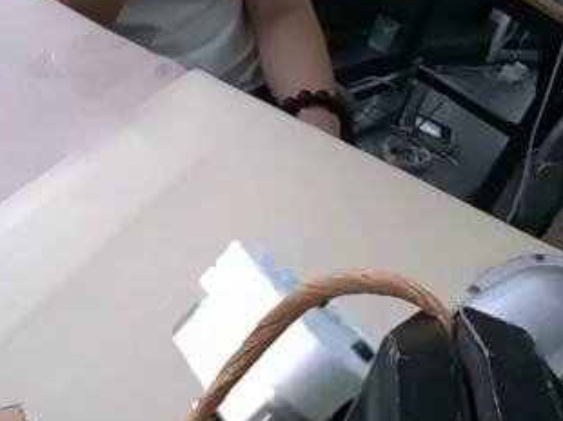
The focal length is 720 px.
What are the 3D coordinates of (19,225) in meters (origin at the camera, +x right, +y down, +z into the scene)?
(-0.132, 0.009, 0.387)

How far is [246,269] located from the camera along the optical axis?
0.561ft

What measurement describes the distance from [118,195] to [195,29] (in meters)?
0.474

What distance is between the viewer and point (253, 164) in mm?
510

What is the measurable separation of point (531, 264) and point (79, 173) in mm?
289

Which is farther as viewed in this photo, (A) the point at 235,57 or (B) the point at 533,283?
(A) the point at 235,57

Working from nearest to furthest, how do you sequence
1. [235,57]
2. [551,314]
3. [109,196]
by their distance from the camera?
[551,314] < [109,196] < [235,57]

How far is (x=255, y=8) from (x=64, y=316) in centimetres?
64.5

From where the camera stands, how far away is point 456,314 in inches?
3.53

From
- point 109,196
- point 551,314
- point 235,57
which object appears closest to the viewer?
point 551,314

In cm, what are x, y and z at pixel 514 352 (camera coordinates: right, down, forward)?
(2.6, 1.6, 7.6)

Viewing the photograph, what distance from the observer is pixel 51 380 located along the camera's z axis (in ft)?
1.037

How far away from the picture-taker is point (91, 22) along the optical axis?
61.0 centimetres

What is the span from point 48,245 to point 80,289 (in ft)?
0.109

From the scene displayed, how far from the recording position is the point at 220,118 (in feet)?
1.799

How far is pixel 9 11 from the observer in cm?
56.9

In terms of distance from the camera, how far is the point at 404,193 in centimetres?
54.7

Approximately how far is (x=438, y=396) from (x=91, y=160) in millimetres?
406

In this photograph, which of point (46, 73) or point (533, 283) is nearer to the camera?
point (533, 283)

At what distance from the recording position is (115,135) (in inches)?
18.99

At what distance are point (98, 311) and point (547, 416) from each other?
0.313m

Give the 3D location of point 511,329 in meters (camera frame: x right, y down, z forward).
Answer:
(0.027, 0.014, 0.082)
